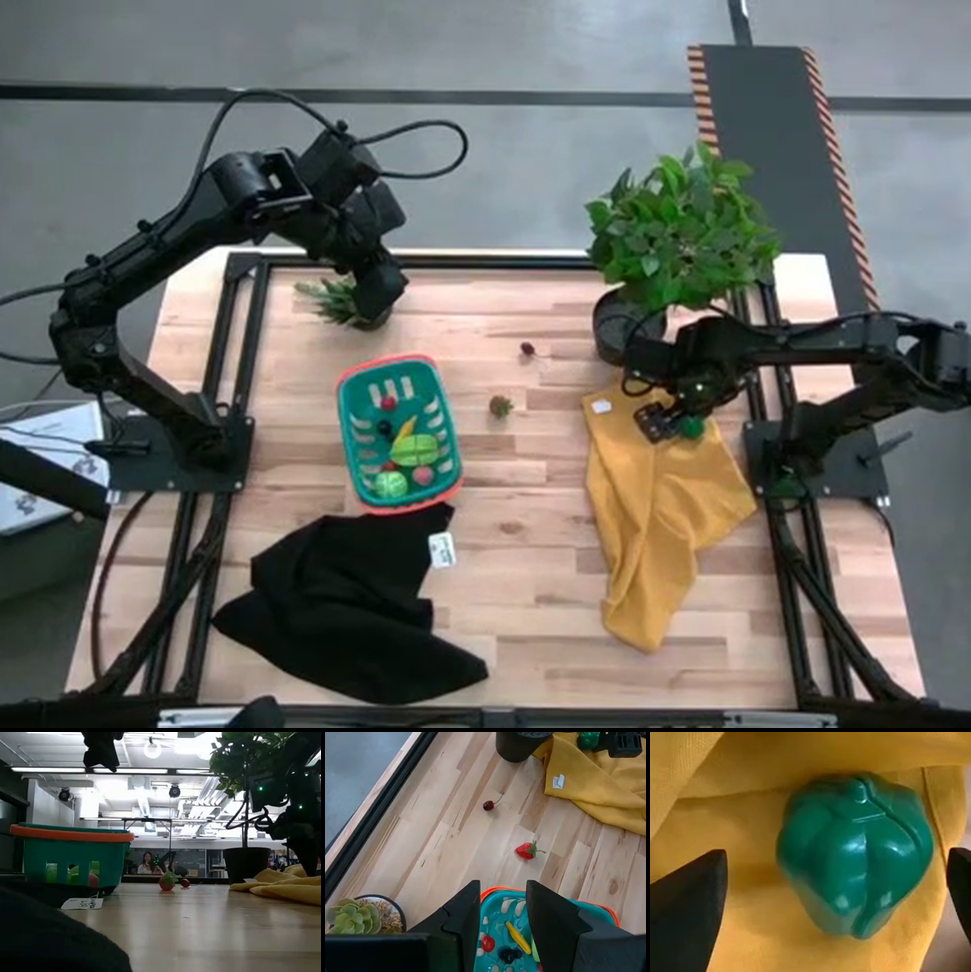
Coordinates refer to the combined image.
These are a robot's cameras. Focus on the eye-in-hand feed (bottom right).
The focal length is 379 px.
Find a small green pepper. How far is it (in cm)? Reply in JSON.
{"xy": [856, 869], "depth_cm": 10.6}
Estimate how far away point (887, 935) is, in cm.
14.3
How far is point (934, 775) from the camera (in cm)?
14.4
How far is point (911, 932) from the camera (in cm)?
14.4
